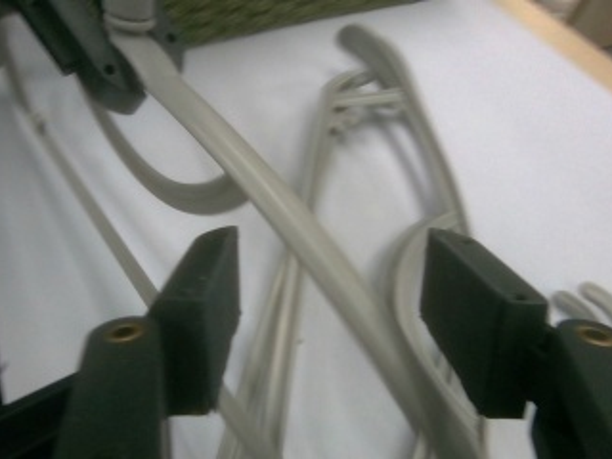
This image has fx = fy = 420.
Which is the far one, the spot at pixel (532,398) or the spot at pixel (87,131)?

spot at pixel (87,131)

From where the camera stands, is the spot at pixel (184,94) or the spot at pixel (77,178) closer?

spot at pixel (184,94)

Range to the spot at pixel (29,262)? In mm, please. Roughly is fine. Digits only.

217

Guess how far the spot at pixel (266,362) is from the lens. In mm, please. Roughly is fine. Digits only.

208

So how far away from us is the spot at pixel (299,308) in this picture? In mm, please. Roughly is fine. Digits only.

224

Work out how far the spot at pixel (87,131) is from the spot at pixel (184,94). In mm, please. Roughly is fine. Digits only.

217

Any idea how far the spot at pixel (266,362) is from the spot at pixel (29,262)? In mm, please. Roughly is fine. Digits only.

138

